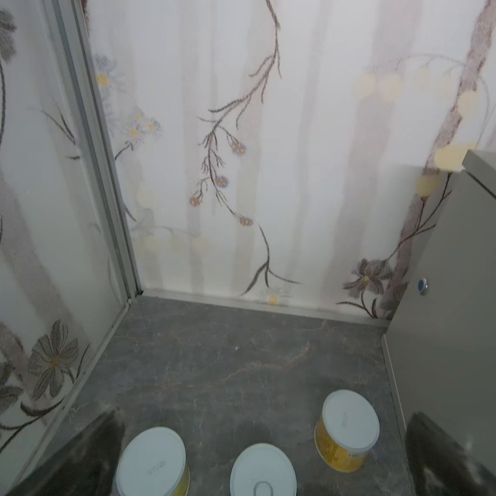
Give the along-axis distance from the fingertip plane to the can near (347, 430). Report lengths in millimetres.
Measured along the approach axis, the fingertips are short of the can near (347, 430) by 180 mm.

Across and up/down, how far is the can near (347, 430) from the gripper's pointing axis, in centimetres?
The sideways and vertical offset from the gripper's axis to the can near (347, 430) is 11.6 cm right and 27.0 cm down.

